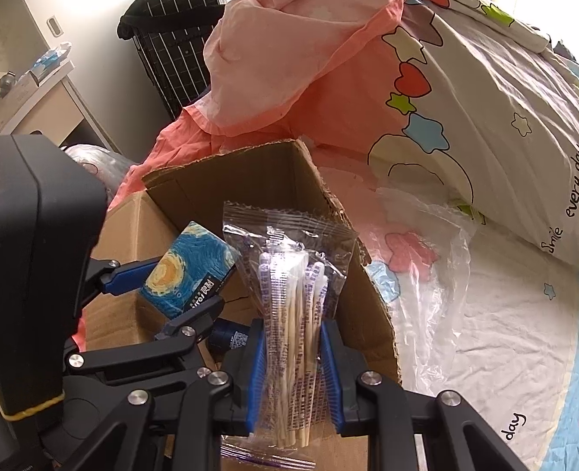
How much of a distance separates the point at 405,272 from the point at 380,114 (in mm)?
213

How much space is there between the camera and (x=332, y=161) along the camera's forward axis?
15.68 inches

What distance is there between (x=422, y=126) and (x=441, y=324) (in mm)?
256

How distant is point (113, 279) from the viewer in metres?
0.134

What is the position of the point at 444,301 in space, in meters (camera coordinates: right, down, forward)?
(0.195, 0.079, 0.285)

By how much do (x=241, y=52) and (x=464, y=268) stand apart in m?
0.403

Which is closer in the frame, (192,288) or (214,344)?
(192,288)

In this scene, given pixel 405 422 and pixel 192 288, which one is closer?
pixel 405 422

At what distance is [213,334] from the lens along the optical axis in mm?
274

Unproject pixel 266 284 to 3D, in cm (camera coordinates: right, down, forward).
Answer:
(-1.0, 2.1, 11.0)

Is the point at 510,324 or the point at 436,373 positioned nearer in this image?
the point at 436,373

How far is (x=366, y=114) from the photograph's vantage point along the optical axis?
0.325 metres

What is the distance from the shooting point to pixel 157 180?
0.233 meters

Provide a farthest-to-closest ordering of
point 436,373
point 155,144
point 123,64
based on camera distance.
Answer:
point 123,64 > point 155,144 > point 436,373

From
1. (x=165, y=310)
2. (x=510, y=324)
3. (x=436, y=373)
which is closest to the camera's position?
(x=165, y=310)

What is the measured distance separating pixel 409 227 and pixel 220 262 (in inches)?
10.86

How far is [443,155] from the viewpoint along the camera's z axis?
31.4 cm

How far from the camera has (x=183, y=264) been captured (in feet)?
0.525

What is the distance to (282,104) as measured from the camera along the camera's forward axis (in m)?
0.309

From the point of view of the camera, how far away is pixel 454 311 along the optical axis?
0.881 ft

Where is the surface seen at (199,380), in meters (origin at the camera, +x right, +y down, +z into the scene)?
(-0.029, 0.046, 0.072)

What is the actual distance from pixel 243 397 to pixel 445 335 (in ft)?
0.946

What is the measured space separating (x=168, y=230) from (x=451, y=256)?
1.145ft
